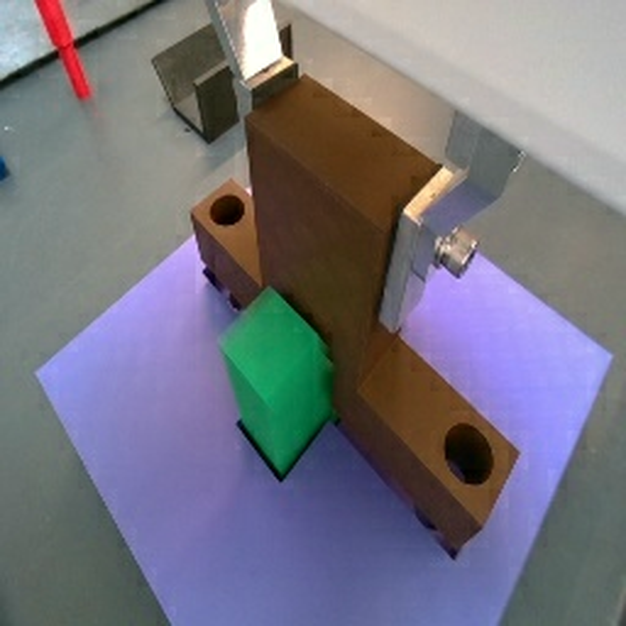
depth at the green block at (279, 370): 14.9 centimetres
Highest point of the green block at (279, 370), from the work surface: 11.0 centimetres
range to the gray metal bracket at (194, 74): 41.1 centimetres
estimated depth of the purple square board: 20.5 centimetres
